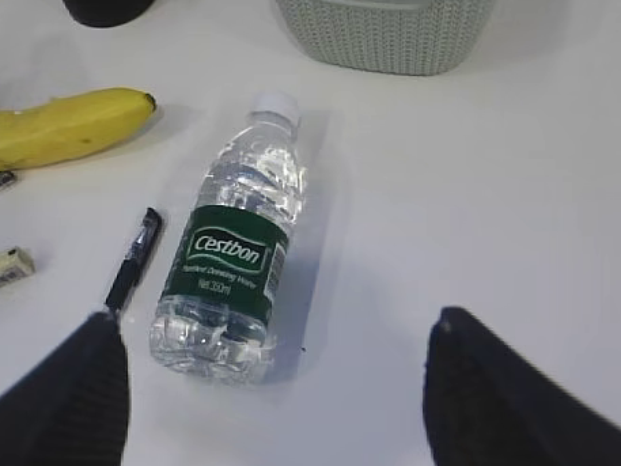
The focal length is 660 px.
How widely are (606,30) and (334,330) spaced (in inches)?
10.88

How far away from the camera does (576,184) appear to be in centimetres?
40.5

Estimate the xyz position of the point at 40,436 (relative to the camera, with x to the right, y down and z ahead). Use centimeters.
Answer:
(-3.1, 2.4, 7.8)

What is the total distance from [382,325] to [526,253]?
92 mm

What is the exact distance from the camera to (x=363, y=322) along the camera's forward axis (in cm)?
38.2

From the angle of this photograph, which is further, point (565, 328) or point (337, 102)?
point (337, 102)

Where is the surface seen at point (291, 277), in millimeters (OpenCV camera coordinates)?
(-11, 27, 400)

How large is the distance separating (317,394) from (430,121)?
191 millimetres

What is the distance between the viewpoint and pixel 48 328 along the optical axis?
40.4cm

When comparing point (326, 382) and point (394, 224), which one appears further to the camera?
point (394, 224)

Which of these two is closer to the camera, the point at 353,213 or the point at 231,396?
the point at 231,396

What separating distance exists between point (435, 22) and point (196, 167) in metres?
0.179

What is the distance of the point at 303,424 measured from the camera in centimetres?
36.2

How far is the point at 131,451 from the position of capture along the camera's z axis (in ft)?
1.201

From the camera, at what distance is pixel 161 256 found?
0.417 meters

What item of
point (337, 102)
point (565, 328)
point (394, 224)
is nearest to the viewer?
point (565, 328)

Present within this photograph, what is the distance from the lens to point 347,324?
383 millimetres

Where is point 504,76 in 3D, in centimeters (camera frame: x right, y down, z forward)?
(13.0, -10.5, 44.8)

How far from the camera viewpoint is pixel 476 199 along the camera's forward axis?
40.8 cm

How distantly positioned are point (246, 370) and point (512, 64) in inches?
10.64

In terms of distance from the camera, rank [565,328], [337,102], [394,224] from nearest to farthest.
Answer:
1. [565,328]
2. [394,224]
3. [337,102]

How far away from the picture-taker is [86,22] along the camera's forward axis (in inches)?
20.31

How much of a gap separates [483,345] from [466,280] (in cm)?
29.2
